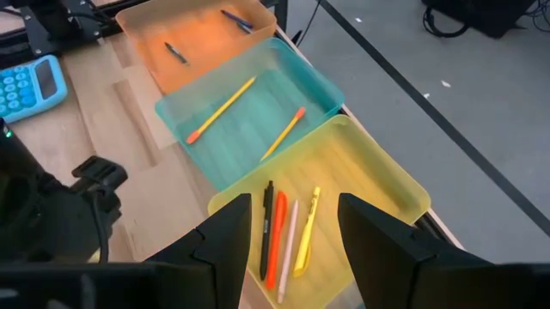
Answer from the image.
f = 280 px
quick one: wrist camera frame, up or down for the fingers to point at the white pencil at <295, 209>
Down

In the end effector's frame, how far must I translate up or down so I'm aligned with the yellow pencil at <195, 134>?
Down by 8.0 centimeters

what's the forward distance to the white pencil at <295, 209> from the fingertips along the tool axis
Roughly 28.0 centimeters

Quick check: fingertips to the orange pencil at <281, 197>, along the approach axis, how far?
Roughly 28.7 centimeters

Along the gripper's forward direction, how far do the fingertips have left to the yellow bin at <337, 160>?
Roughly 35.3 centimeters

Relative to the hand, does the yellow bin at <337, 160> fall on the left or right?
Right

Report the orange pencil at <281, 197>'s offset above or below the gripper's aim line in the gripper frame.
Down by 15.9 centimeters

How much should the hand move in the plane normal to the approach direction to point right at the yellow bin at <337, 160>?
Right by 9.7 centimeters; down by 12.1 centimeters

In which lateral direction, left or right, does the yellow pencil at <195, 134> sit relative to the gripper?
Left

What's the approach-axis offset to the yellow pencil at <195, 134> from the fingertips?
Roughly 37.1 centimeters

